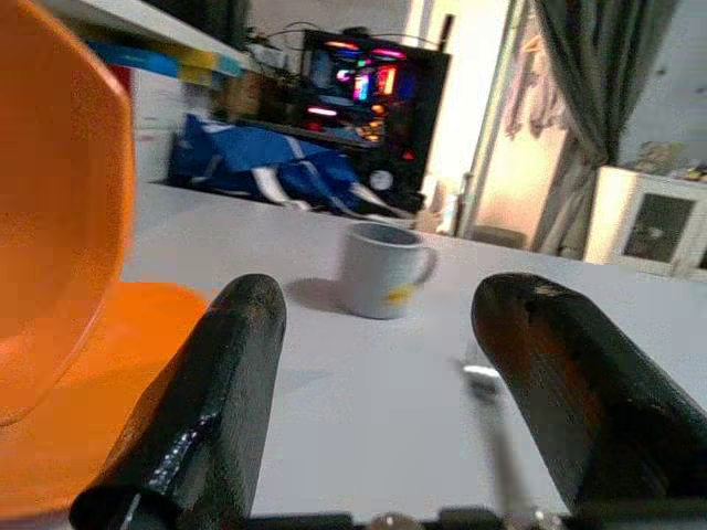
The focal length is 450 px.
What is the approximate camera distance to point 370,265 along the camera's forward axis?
0.417 metres

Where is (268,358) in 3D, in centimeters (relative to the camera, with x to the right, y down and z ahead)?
(-1.6, 2.0, 8.7)

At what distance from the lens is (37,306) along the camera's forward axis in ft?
0.654

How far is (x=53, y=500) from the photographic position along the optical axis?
0.180 meters

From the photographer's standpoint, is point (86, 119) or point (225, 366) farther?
point (86, 119)

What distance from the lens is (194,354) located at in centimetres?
6.7

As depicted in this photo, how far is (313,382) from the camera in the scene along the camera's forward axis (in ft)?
1.028

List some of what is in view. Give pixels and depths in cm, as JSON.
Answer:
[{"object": "grey mug", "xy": [382, 268], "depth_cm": 41.5}]

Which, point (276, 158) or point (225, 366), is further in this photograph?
point (276, 158)

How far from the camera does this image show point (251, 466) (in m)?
0.074

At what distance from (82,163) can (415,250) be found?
286 mm

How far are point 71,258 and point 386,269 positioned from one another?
0.263 meters

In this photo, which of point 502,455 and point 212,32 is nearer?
point 502,455

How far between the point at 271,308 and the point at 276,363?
0.012 metres

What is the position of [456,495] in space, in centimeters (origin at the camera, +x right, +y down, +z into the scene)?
(5.5, 12.6, 23.7)

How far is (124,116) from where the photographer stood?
0.640ft

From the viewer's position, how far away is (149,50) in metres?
0.906

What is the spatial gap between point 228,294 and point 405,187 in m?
1.044
